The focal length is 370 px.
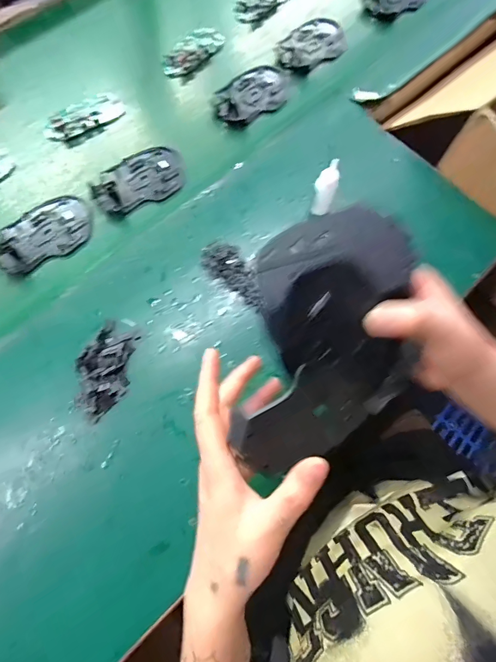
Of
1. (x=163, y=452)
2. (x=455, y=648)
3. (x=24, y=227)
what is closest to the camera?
(x=455, y=648)

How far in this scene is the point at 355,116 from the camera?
473 mm

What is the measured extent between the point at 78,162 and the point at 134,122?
0.091 meters

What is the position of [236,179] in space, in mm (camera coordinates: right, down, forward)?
(-13, -182, 450)

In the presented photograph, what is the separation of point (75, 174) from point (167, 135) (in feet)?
0.413

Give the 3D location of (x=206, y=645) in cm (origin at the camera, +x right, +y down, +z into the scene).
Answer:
(-2.7, 20.2, 24.1)

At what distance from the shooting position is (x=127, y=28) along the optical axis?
0.551 meters

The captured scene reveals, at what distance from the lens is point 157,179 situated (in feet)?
1.483

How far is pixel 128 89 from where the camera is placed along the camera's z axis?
1.664 ft

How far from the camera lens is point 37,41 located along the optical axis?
53.8 centimetres

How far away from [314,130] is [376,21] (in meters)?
0.260

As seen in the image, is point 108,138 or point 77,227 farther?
point 108,138

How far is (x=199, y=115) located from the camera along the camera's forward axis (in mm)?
490

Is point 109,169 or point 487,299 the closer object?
point 109,169

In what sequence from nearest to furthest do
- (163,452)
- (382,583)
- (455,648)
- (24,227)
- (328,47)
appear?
(455,648), (382,583), (163,452), (24,227), (328,47)

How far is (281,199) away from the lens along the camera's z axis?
44.5cm

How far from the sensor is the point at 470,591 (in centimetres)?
22.1

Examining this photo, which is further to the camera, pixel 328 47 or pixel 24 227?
pixel 328 47

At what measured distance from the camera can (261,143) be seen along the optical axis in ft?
1.556

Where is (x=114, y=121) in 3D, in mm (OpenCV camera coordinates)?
(-174, -272, 487)

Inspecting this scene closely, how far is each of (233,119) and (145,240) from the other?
0.656 ft

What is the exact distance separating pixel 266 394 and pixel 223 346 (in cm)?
10.1
